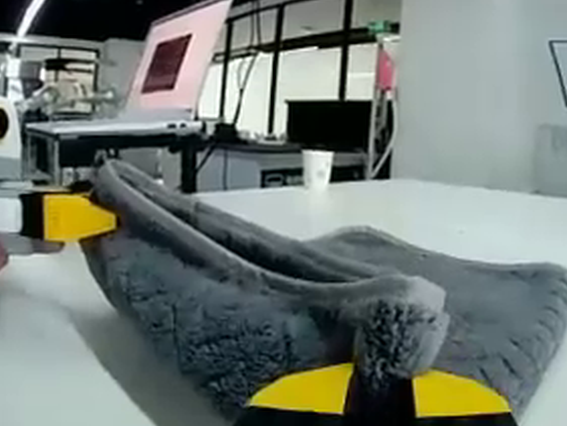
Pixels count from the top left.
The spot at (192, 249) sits 199 millimetres from the camera.
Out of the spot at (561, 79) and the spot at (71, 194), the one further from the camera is the spot at (561, 79).
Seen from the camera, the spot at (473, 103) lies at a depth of 2501 millimetres.
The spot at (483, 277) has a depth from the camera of 301 millimetres.
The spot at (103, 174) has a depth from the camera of 245 millimetres.
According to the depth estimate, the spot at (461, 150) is 2607 millimetres from the camera.
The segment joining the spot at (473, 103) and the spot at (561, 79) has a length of 634 millimetres.
